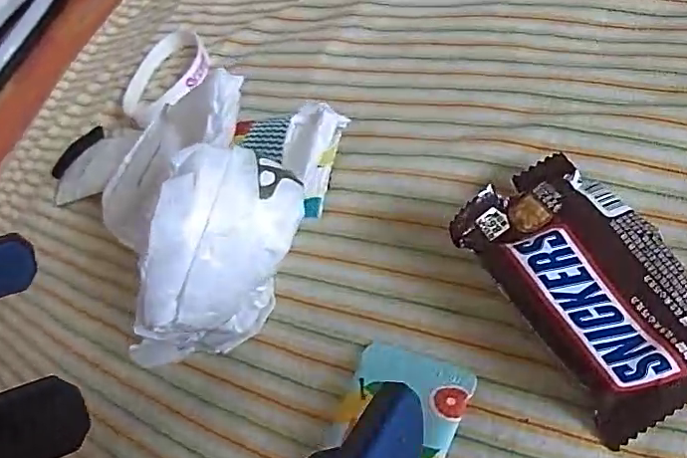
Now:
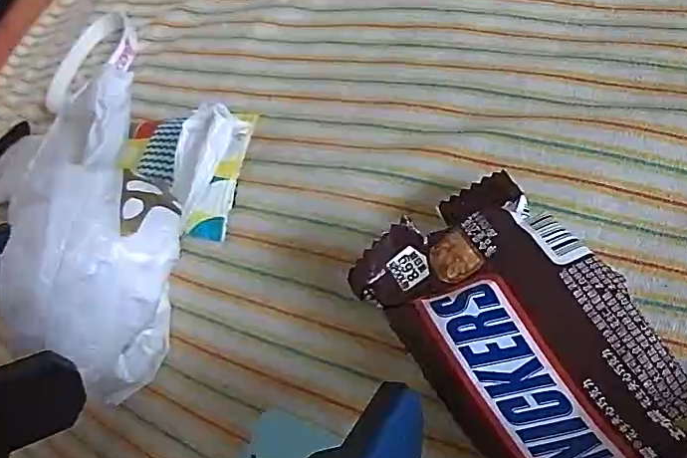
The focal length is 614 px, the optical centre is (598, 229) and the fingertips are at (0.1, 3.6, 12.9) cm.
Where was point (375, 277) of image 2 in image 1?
[467, 230]
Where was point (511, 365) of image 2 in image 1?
[577, 287]
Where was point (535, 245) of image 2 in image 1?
[590, 203]
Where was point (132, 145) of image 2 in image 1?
[235, 139]
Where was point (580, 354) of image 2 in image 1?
[628, 279]
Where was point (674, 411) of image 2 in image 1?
out of view
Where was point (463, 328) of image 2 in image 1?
[540, 261]
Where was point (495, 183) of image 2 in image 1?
[556, 161]
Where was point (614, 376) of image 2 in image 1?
[654, 294]
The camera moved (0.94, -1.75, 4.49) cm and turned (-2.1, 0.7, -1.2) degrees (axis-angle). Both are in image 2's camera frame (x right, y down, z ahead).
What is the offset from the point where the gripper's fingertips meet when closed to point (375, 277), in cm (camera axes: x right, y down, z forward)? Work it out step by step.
Same point in image 1: (467, 230)
Lens distortion: too large to triangulate
Depth ≈ 12.8 cm
Right of the camera ≈ -4.9 cm
Down from the camera ≈ 1.1 cm
From the fingertips = (right, down, depth) − fingertips = (-4.9, 1.1, 12.8) − (0.1, 3.6, 12.9) = (-5.0, -2.5, -0.1) cm
Between the fingers? no
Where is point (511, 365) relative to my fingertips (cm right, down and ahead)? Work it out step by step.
Same point in image 1: (577, 287)
Lens distortion: small
Without the rotation = (577, 287) rotated by (2.1, -0.7, 1.2) degrees = (569, 264)
Disparity in y = 264 − 365 = -101 px
Pixels from centre = 264 − 229 = 35 px
Depth = (focal length × move down − pixels from centre × move ahead) ÷ disparity = (614 × (-1.75) − 35 × 4.49) ÷ (-101) = (-1074.5 − 157.15) ÷ (-101) = -1231.65 ÷ (-101) = 12.2 cm
Right of the camera = (x − centre x) × depth ÷ focal length = (511 − 598) × 12.2 ÷ 614 = -1.7 cm
Down from the camera = (y − centre y) × depth ÷ focal length = (365 − 229) × 12.2 ÷ 614 = 2.7 cm
From the fingertips = (right, down, depth) − fingertips = (-1.7, 2.7, 12.2) − (0.1, 3.6, 12.9) = (-1.8, -0.9, -0.7) cm
Between the fingers? maybe
